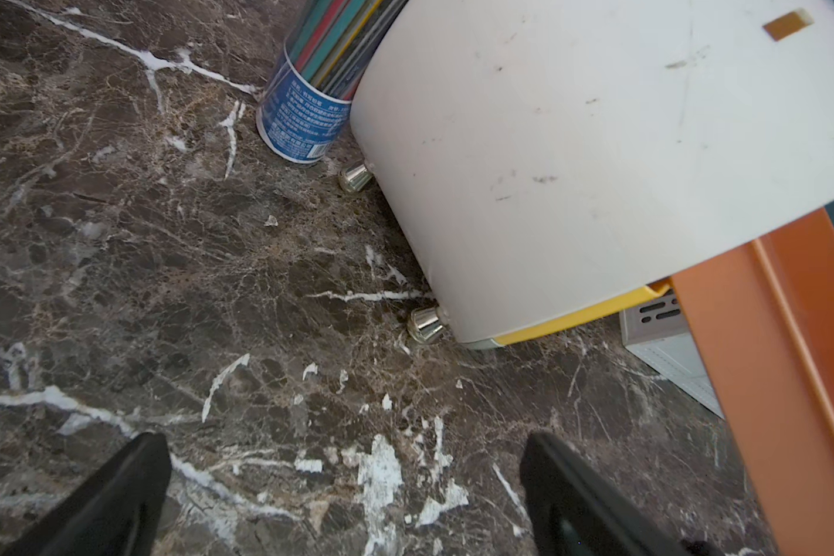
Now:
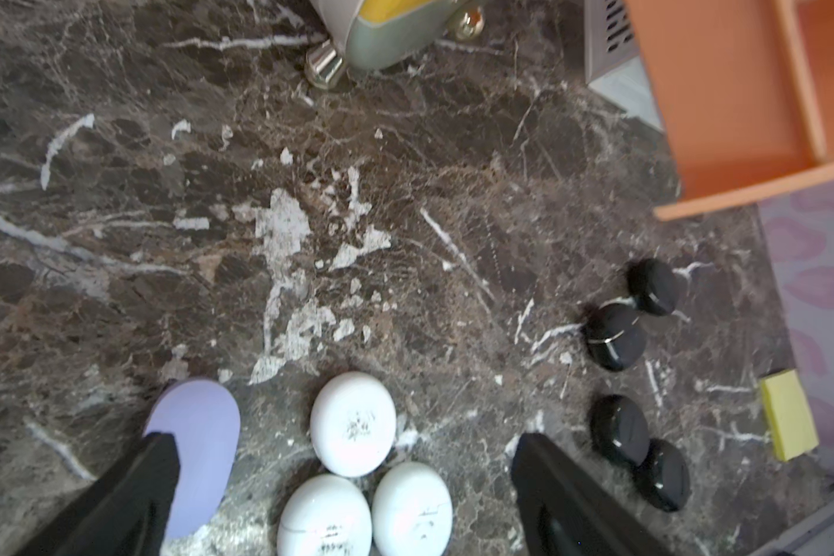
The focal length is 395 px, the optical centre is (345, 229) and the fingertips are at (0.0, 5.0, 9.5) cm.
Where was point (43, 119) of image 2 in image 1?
[213, 356]
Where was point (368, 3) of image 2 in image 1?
[503, 336]
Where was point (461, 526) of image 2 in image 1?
out of view
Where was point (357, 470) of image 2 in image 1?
out of view
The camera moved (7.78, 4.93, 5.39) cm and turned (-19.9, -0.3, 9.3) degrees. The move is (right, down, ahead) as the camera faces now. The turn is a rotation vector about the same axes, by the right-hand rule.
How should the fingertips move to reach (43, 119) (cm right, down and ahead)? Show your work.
Same point in image 1: (213, 356)
Lens distortion: small
Corrected for the turn = (213, 356) rotated by (19.9, 0.3, -9.3) degrees = (233, 233)
Parallax in x = 233 − 43 = 190 px
Pixels from centre = 233 − 345 = -112 px
Depth = (focal length × move right − pixels from centre × move ahead) ÷ parallax = (395 × 7.78 − (-112) × 5.39) ÷ 190 = (3073.1 − (-603.68)) ÷ 190 = 3676.78 ÷ 190 = 19.4 cm
Right of the camera ≈ -14.9 cm
Down from the camera ≈ -5.0 cm
Offset = (right, down, depth) − fingertips = (-14.9, -5.0, 19.4) − (0.0, 5.0, 9.5) = (-14.9, -10.0, 9.9) cm
Between the fingers? no
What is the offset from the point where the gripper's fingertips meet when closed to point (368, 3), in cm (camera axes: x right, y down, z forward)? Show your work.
Same point in image 1: (503, 336)
Lens distortion: small, but non-square pixels can throw off triangulation
Estimated depth ≈ 15.7 cm
Right of the camera ≈ 0.9 cm
Down from the camera ≈ -8.4 cm
Offset = (right, down, depth) − fingertips = (0.9, -8.4, 15.7) − (0.0, 5.0, 9.5) = (0.9, -13.4, 6.2) cm
Between the fingers? no
